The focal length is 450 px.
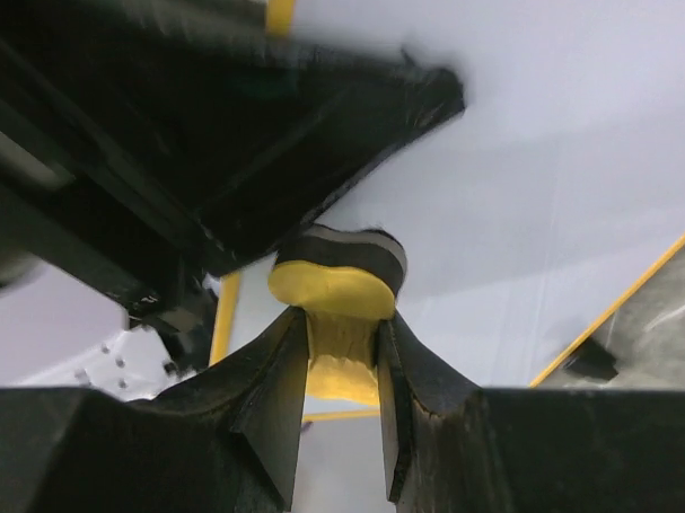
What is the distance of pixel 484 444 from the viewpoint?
0.108ft

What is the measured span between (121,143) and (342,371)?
8.9cm

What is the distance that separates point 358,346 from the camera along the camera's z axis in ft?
0.431

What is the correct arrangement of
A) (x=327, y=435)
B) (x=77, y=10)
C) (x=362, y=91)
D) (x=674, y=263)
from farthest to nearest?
(x=327, y=435), (x=674, y=263), (x=362, y=91), (x=77, y=10)

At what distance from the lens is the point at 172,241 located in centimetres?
11.8

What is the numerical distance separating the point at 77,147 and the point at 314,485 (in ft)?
2.079

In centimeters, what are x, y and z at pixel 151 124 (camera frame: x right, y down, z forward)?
(-4.3, -3.0, 10.0)

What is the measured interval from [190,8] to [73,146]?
3.6 cm

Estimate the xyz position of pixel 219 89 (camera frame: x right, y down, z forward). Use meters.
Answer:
(-0.028, -0.039, 0.103)

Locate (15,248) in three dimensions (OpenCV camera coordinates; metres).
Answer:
(-0.078, -0.002, 0.107)

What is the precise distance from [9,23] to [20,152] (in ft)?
0.073

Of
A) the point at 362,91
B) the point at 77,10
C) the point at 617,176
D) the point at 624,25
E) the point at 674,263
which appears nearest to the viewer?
the point at 77,10

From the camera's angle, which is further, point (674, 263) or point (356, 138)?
point (674, 263)

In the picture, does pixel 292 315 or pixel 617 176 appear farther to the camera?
pixel 617 176

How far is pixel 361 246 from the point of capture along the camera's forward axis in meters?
0.120

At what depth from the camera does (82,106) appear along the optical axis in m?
0.088

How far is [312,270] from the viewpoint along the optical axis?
4.54 inches

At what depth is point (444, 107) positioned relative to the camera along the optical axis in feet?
0.405

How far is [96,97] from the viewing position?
0.090 metres

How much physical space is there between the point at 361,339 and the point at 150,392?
328mm

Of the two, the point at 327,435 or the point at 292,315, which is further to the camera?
the point at 327,435

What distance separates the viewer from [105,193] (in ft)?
0.348

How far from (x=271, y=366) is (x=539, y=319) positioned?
0.197m
